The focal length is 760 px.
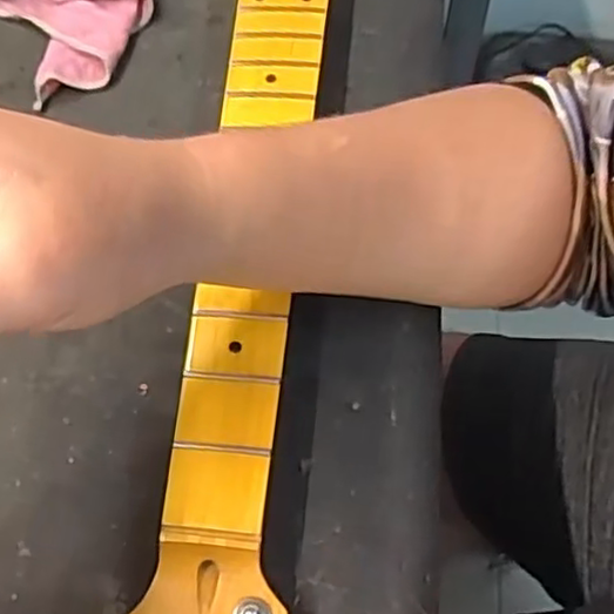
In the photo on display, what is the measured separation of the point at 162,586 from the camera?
0.986 ft

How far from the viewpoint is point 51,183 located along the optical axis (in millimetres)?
208

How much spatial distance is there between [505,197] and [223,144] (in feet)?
0.441

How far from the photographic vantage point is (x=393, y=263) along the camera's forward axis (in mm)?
335

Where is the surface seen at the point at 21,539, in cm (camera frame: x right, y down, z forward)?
(-13.2, 10.7, 33.2)

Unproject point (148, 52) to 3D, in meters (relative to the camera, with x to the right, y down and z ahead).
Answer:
(-0.099, -0.153, 0.485)

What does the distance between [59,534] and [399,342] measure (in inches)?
7.54

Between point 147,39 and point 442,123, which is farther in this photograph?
point 147,39

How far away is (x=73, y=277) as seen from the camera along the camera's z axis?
0.204 m

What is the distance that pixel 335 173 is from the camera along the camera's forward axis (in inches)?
11.93

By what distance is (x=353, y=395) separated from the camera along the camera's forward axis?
0.376 metres

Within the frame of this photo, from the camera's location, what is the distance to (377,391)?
37.8 cm

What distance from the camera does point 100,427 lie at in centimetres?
36.2

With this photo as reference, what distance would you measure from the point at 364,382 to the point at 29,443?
0.167m

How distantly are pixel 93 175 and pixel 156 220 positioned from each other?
2.4cm

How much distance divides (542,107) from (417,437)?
0.536 feet

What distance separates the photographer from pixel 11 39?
19.11 inches

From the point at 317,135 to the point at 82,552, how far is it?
207 millimetres

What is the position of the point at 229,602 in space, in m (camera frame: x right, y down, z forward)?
(-0.032, 0.122, 0.299)
